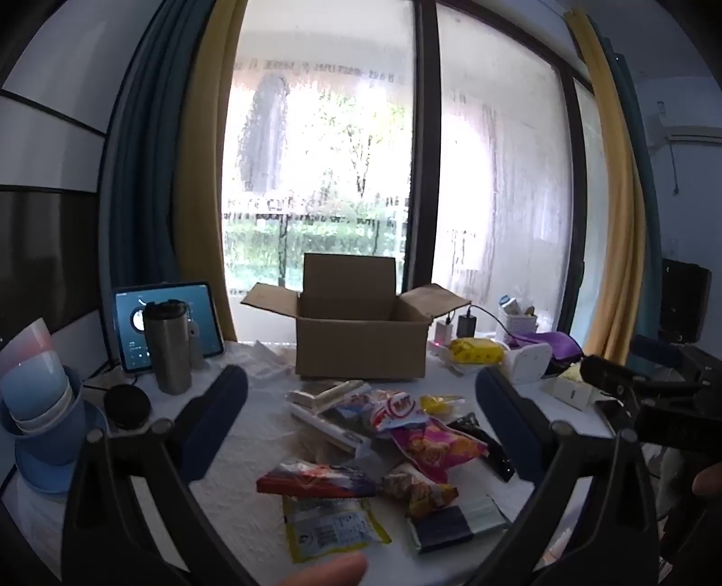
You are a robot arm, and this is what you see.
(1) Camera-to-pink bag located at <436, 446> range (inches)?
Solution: 12 inches.
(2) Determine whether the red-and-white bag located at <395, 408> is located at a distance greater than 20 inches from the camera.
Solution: No.
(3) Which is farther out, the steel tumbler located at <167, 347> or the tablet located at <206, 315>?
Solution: The tablet.
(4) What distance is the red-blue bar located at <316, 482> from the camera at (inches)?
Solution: 8 inches.
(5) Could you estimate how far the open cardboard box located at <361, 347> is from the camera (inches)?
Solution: 21 inches.
